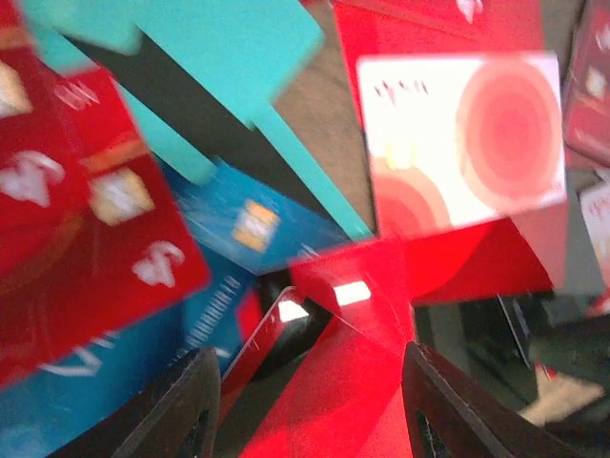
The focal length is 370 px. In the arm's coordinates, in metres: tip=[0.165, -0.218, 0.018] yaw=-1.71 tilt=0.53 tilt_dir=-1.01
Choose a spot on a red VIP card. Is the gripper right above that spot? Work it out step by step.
Red VIP card: pixel (119, 260)
Where the gripper would land: (296, 353)
Offset right in the image ≈ -0.042 m
Offset up in the image ≈ 0.029 m
Image right, in the arm's axes = (cos(yaw), sin(yaw)) = (cos(-1.71), sin(-1.71)) = (-0.139, -0.990)
Image up, in the arm's axes = (-sin(yaw), cos(yaw)) = (0.990, -0.139)
Move = offset right × image right + offset up × image up = -0.042 × (-0.139, -0.990) + 0.029 × (0.990, -0.139) = (0.035, 0.038) m
Goal = tip + move = (0.165, -0.218) + (0.035, 0.038) = (0.200, -0.180) m
Length of the move = √(0.035² + 0.038²) = 0.052 m
Lined up (within 0.02 m)? 0.052 ≥ 0.02, so no
